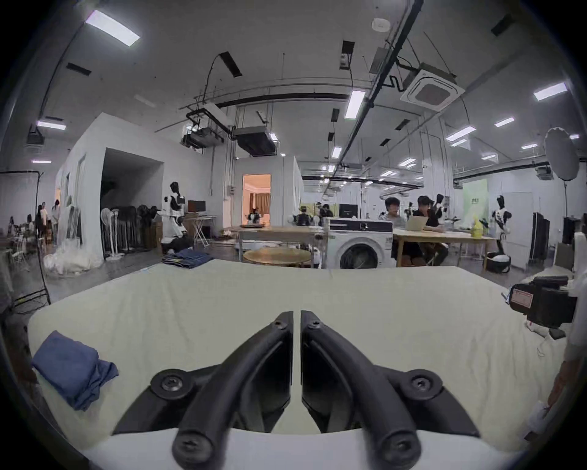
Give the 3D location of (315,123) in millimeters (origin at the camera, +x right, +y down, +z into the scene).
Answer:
(983, -5097, 6829)

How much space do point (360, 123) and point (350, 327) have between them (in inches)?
212.50

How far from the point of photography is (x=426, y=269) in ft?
2.944

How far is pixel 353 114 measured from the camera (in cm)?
345.6

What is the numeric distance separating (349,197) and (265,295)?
313.99 inches

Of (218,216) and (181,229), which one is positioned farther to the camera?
(218,216)

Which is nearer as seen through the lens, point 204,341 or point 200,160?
point 204,341

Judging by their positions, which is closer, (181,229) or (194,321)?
(194,321)

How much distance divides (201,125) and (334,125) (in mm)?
5707

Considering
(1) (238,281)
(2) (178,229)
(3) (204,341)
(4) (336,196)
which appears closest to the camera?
(3) (204,341)

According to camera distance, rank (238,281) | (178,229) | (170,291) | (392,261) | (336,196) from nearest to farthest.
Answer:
(170,291)
(238,281)
(392,261)
(178,229)
(336,196)

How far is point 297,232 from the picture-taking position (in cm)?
151.8

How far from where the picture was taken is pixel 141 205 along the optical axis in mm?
3451

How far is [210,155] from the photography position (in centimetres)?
552.7

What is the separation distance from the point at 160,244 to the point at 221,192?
2.816 metres

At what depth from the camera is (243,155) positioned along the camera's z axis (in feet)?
21.055

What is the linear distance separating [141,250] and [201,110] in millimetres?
3806

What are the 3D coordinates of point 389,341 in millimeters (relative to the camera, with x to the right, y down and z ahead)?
(239, 265, 339)

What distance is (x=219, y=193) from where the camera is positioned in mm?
5708

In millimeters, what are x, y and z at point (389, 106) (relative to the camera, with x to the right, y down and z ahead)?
(3598, -4820, 4714)

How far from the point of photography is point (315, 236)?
1567mm

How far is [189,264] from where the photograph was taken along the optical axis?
31.92 inches

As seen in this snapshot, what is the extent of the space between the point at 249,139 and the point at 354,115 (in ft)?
10.521
